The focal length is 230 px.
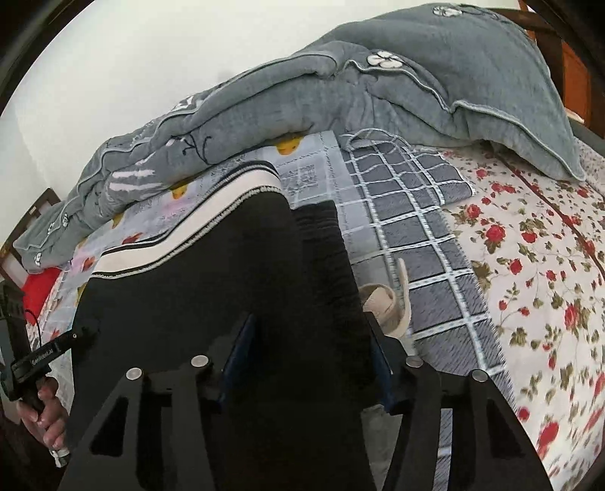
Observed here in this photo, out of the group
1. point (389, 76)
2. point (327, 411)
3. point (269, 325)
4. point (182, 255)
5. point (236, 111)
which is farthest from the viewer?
point (236, 111)

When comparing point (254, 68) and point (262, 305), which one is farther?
point (254, 68)

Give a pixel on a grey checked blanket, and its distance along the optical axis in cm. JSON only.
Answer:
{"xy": [408, 212], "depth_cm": 20.2}

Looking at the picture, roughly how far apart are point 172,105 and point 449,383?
2.781ft

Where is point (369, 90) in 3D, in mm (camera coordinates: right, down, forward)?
(102, -273, 300)

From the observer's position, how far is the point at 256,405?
0.089 m

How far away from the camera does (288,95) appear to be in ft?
1.007

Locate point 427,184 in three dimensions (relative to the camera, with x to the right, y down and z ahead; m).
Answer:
(0.131, -0.080, 0.223)

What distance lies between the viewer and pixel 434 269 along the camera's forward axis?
15.5 cm

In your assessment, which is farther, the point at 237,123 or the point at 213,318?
the point at 237,123

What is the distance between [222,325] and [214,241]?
0.065 metres

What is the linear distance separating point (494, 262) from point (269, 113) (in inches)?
14.57

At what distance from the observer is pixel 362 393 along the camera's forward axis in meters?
0.089

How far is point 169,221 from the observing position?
0.375 meters

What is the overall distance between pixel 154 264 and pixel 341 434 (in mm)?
199

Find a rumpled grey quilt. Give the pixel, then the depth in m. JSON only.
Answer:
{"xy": [435, 87], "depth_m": 0.248}

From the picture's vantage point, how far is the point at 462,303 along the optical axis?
12.9 cm

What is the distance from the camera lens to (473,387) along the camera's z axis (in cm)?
5.6

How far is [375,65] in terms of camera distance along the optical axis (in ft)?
0.940

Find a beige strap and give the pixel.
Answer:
(390,302)
